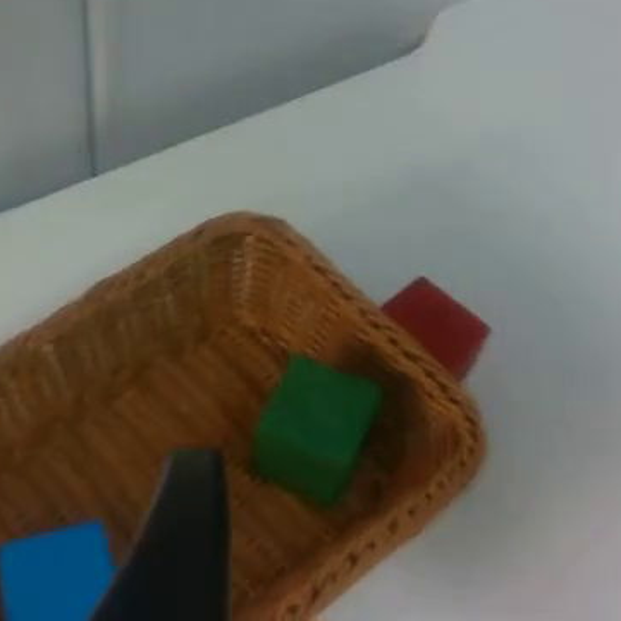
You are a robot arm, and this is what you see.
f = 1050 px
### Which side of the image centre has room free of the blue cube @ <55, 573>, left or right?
right

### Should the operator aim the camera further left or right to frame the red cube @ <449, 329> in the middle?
right

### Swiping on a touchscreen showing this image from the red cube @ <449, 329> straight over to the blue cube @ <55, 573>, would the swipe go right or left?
left

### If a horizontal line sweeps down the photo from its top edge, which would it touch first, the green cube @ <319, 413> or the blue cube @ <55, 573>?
the green cube

